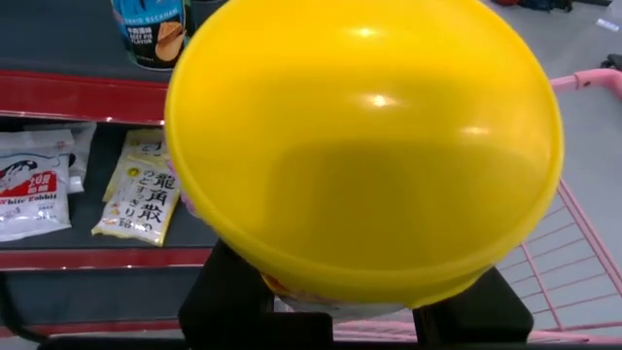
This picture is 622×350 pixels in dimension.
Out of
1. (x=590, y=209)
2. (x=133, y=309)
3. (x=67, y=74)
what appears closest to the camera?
(x=67, y=74)

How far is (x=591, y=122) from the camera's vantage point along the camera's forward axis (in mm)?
2032

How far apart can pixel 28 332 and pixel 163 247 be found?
1.857ft

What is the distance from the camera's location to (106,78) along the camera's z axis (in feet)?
0.928

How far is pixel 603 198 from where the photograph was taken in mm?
1701

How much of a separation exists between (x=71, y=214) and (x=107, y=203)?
0.246ft

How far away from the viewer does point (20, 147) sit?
628 mm

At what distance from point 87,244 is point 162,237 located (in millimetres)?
133

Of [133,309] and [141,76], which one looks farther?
[133,309]

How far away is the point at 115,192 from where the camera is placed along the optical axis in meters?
0.631

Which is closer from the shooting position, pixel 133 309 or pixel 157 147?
pixel 157 147

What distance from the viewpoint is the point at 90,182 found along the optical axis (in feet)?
2.177

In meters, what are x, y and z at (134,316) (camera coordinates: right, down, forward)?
(-0.487, 0.386, 0.893)

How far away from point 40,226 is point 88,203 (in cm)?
8.2

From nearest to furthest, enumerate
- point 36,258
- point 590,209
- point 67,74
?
point 67,74 → point 36,258 → point 590,209

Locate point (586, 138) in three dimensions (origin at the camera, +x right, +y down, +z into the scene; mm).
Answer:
(1671, -237, 1940)

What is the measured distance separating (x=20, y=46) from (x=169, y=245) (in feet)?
1.385

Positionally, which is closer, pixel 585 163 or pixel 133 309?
pixel 133 309

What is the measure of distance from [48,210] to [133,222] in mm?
154

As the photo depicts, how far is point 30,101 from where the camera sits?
283mm

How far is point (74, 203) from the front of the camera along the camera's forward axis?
63.4 centimetres

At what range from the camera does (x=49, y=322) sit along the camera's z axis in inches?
33.81

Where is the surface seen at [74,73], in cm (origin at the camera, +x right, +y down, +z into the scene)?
(-20.5, -9.1, 27.8)
